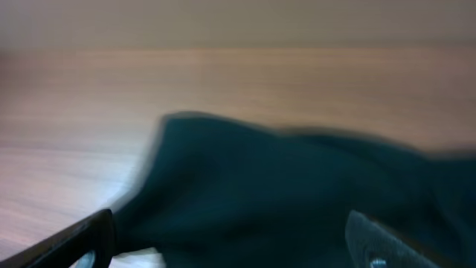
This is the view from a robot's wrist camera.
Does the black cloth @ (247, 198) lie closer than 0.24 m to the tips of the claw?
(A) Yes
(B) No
(A) Yes
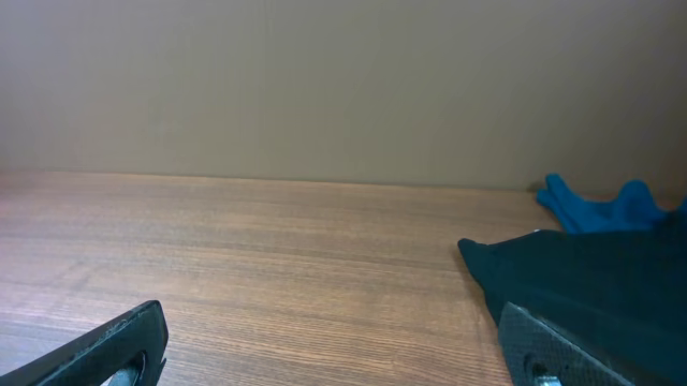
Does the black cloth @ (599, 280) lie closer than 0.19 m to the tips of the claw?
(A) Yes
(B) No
(B) No
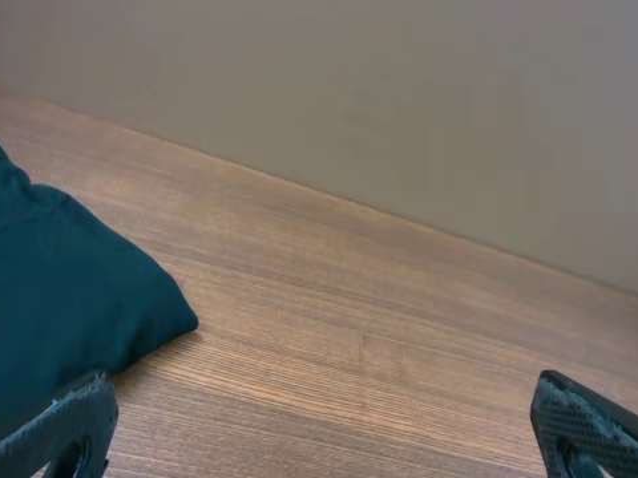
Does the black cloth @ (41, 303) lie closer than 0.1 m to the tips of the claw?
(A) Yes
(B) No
(B) No
